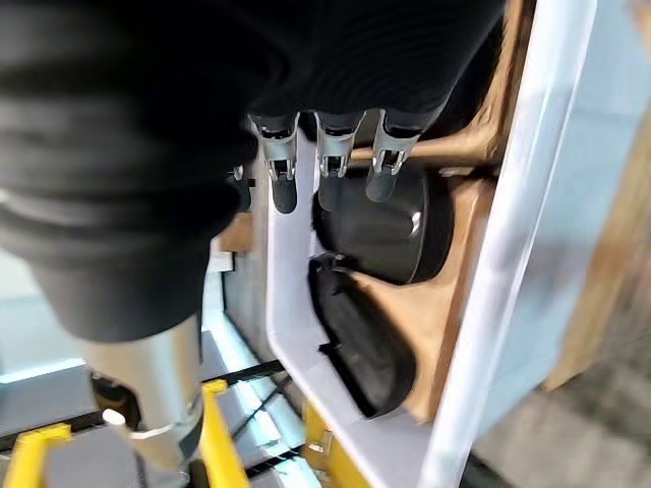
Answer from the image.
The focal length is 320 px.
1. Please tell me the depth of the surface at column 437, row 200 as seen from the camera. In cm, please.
The camera is 29.3 cm from the surface at column 437, row 200.
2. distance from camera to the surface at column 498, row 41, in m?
Roughly 0.235 m from the viewpoint.
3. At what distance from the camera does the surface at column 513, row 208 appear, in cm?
Somewhere near 19.5 cm.
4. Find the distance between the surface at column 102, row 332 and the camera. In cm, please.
The depth is 5.7 cm.
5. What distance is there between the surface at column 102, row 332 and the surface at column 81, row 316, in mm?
Close to 4 mm.
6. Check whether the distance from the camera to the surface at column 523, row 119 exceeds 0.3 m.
Nope.
